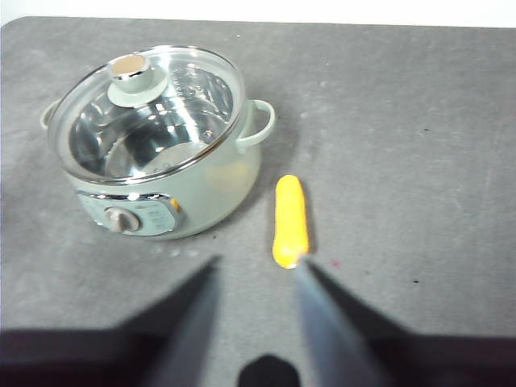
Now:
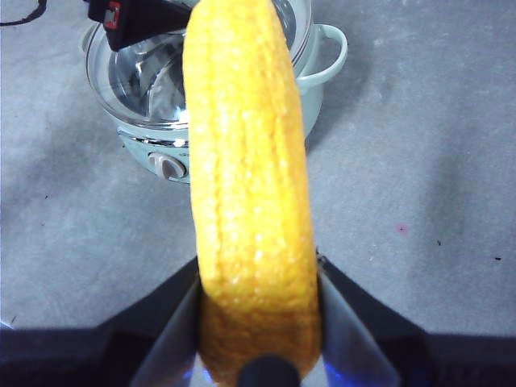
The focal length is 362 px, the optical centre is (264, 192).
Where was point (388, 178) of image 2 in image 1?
[321, 222]
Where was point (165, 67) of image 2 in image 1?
[121, 137]
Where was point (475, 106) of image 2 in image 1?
[384, 160]
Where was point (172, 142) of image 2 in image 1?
[127, 196]
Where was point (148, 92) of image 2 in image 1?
[105, 157]
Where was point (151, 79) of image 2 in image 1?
[108, 146]
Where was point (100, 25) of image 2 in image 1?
[62, 100]
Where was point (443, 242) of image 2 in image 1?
[370, 271]
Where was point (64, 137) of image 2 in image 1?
[19, 206]
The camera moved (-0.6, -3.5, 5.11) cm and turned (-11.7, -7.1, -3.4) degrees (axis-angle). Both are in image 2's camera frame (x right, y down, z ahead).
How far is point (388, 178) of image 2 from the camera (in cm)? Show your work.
Match in image 1: (321, 222)
Lens distortion: small
With the camera's turn undone = (321, 222) rotated by (11.7, 7.1, 3.4) degrees = (369, 152)
Shift in y = 152 - 178 = -26 px
Pixels from centre = 152 - 192 = -40 px
Depth = (focal length * move down - pixels from centre * move ahead) / shift = (362 * (-3.5) - (-40) * 5.11) / (-26) = (-1267 - (-204.4)) / (-26) = -1062.6 / (-26) = 40.9 cm
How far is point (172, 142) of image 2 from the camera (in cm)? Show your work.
Match in image 1: (127, 196)
Lens distortion: small
With the camera's turn undone = (127, 196) rotated by (11.7, 7.1, 3.4) degrees = (176, 116)
Shift in y = 116 - 142 = -26 px
Pixels from centre = 116 - 192 = -76 px
Depth = (focal length * move down - pixels from centre * move ahead) / shift = (362 * (-3.5) - (-76) * 5.11) / (-26) = (-1267 - (-388.36)) / (-26) = -878.64 / (-26) = 33.8 cm
